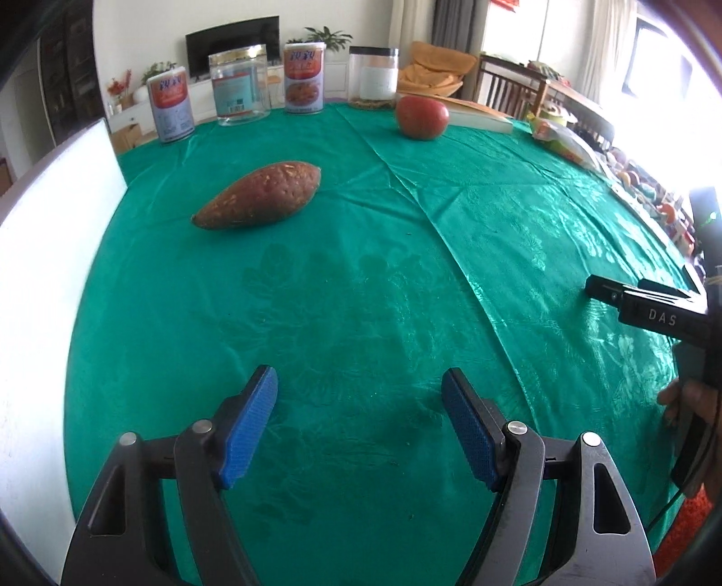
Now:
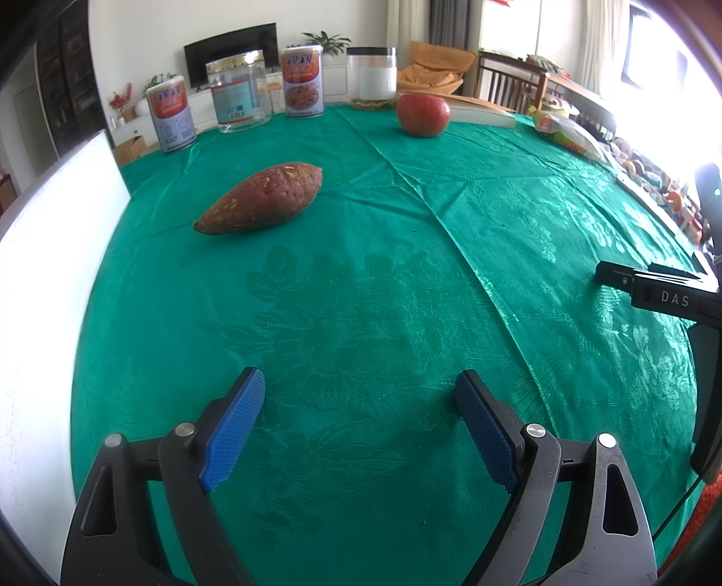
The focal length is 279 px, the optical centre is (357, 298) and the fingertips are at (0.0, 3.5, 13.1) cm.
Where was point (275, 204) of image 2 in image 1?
[274, 202]
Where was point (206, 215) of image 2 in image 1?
[205, 210]
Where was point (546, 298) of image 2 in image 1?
[534, 304]
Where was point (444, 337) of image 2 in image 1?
[435, 339]
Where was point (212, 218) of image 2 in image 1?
[211, 213]
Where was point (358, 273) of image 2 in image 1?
[352, 274]
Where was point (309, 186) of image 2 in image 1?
[307, 186]
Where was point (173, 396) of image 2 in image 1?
[169, 388]
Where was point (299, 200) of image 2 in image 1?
[298, 199]
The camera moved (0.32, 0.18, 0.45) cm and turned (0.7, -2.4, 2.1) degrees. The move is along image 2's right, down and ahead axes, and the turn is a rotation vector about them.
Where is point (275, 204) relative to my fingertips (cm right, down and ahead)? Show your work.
In image 1: (274, 202)
Lens distortion: small
Corrected for the turn = (274, 202) rotated by (-0.7, 2.4, -2.1) degrees = (284, 210)
Parallax in x = 284 - 275 = 9 px, too small to triangulate
Depth by eye ≈ 16.4 cm
Right of the camera ≈ -5.2 cm
Down from the camera ≈ -6.0 cm
From the fingertips = (right, down, depth) - fingertips = (-5.2, -6.0, 16.4) - (0.0, 3.5, 13.1) = (-5.2, -9.5, 3.3) cm
Is that point where the fingertips would close? no
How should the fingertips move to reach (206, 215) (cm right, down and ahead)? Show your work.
In image 1: (205, 210)
Lens distortion: too large to triangulate
Depth by eye ≈ 15.8 cm
Right of the camera ≈ -9.9 cm
Down from the camera ≈ -5.4 cm
From the fingertips = (right, down, depth) - fingertips = (-9.9, -5.4, 15.8) - (0.0, 3.5, 13.1) = (-9.9, -8.9, 2.7) cm
Is that point where the fingertips would close? no
